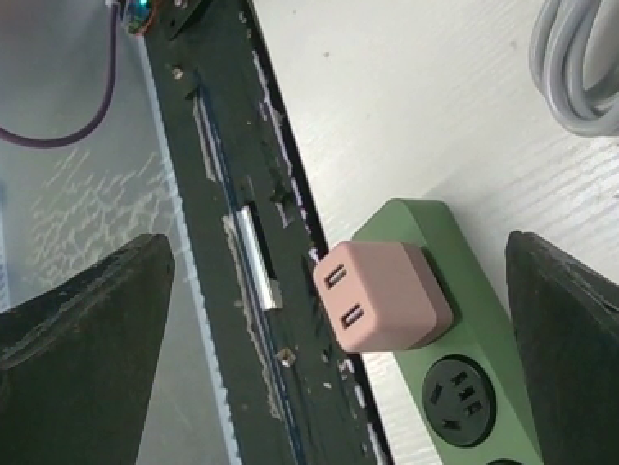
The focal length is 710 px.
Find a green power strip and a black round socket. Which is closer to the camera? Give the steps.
Green power strip: pixel (410, 221), depth ≈ 31.7 cm
Black round socket: pixel (459, 393), depth ≈ 28.7 cm
Depths: 28.7 < 31.7
Closer to the camera: black round socket
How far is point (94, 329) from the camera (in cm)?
10.3
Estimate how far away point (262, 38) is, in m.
0.471
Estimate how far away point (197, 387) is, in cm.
47.3
